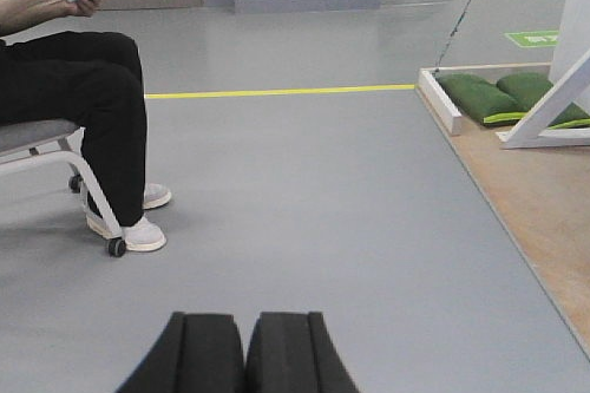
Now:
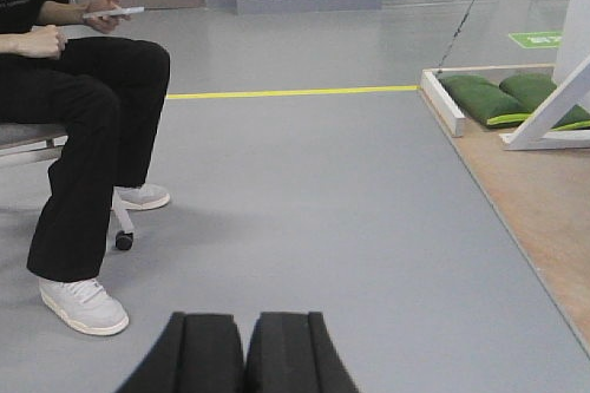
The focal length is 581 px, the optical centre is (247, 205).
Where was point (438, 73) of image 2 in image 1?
[435, 72]
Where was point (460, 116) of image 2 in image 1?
[457, 114]
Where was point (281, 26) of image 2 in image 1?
[279, 26]
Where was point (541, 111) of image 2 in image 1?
[537, 109]
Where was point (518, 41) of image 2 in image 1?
[515, 41]
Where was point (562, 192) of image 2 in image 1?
[557, 190]
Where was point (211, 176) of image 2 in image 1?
[210, 175]
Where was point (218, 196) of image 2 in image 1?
[217, 194]
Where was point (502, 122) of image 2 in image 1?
[498, 120]
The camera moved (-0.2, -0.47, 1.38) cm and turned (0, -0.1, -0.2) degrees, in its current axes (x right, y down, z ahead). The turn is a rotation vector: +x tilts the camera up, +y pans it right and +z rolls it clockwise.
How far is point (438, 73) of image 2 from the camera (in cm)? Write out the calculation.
Match in image 1: (435, 72)
Lens distortion: small
Corrected for the turn = (435, 72) rotated by (0, 0.1, 0.2) degrees = (437, 73)
Disparity in x = 437 − 438 = -1 px, too small to triangulate
Depth by eye ≈ 255.8 cm
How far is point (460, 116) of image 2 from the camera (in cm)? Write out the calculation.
Match in image 1: (457, 114)
Lens distortion: small
Corrected for the turn = (457, 114) rotated by (0, 0.1, 0.2) degrees = (458, 115)
Disparity in x = 458 − 460 = -2 px, too small to triangulate
Depth by eye ≈ 213.9 cm
